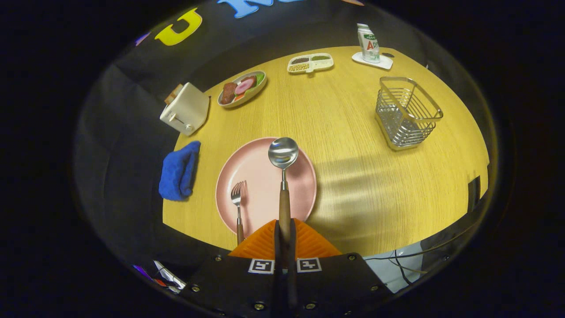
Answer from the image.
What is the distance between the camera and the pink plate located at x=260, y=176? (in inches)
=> 10.8 in
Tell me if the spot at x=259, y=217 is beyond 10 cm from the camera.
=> yes
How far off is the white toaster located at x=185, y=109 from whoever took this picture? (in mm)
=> 368 mm
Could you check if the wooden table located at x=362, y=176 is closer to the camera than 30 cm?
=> yes
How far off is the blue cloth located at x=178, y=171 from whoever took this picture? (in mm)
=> 320 mm
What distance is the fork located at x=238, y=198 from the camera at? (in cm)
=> 25.5 cm
